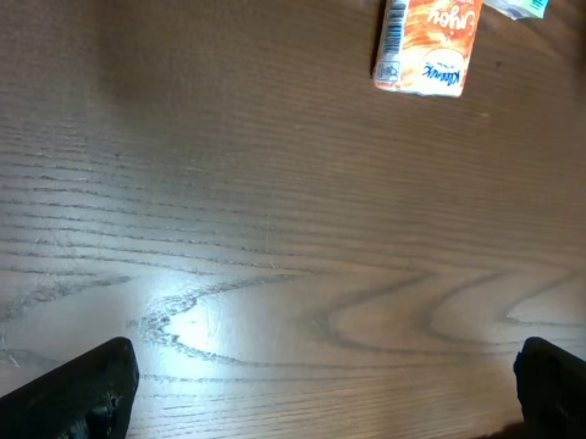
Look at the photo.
Image vertical correction to aim the fingers at the orange box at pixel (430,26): up
the orange box horizontal side vs hand: right
the orange box forward offset from the gripper tips along the gripper's pointing direction: 175 mm
